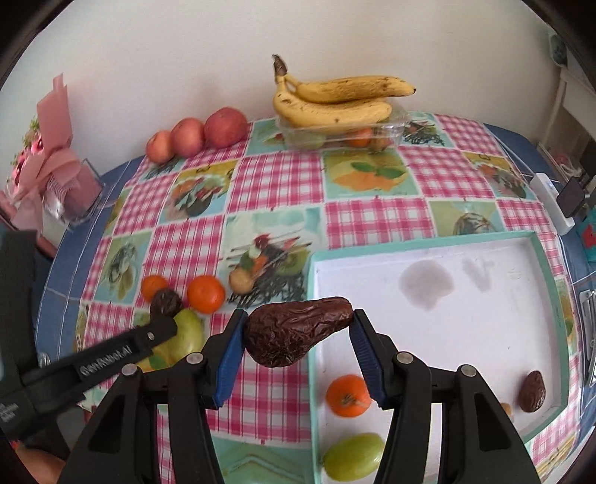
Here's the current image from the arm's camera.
(1) The spot at (215, 265) nearer to the lens than the spot at (290, 389)? Yes or no?
Solution: No
(2) Tell me the distance from the camera to the spot at (249, 438). A rough figure will do.
Solution: About 16 centimetres
(3) What's the spatial distance between the spot at (249, 438) and the spot at (290, 389)? A rough figure will do.
Solution: About 7 centimetres
(4) how far away is the spot at (455, 159) from the camera in this shot
A rough figure will do.
Solution: About 27 centimetres
(5) Would you say the spot at (198, 163) or the spot at (292, 181) is farther from the camera?
Solution: The spot at (198, 163)
